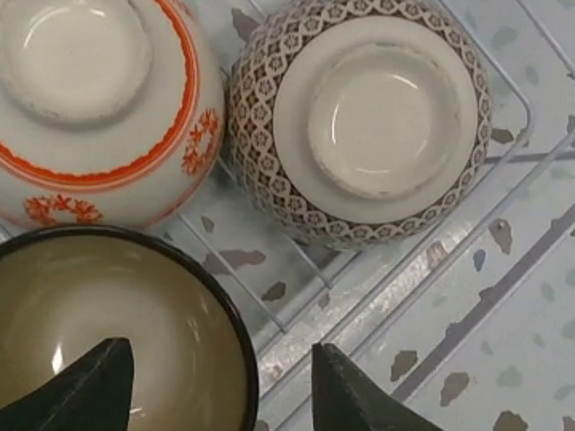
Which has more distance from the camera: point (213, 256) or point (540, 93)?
point (540, 93)

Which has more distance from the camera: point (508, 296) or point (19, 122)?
point (508, 296)

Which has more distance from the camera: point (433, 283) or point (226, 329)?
point (433, 283)

